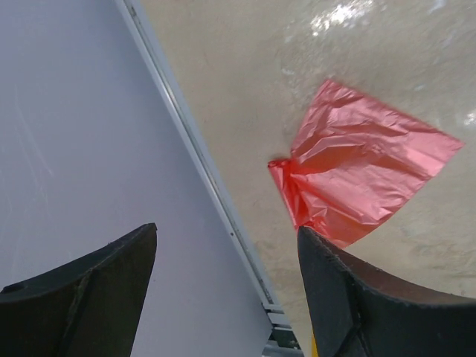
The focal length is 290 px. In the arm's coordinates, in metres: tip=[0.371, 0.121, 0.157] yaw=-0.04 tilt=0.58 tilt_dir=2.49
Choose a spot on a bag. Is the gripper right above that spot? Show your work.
Bag: at (357, 175)
Where the gripper would land: (304, 141)
Error right in the picture ~ 0.048 m
Error up in the picture ~ -0.025 m
Picture right, in the arm's axes = (cos(yaw), sin(yaw)) = (cos(-0.04), sin(-0.04)) = (0.999, -0.040)
Picture up, in the arm's axes = (-sin(yaw), cos(yaw)) = (0.040, 0.999)
Move = error right * picture right + error up * picture up = 0.048 * (0.999, -0.040) + (-0.025) * (0.040, 0.999) = (0.047, -0.027) m
Goal = tip + move = (0.371, 0.121) + (0.047, -0.027) = (0.418, 0.094) m
Distance to move = sqrt(0.047**2 + (-0.027)**2) = 0.054 m
Lined up (within 0.02 m)? 0.054 >= 0.02, so no
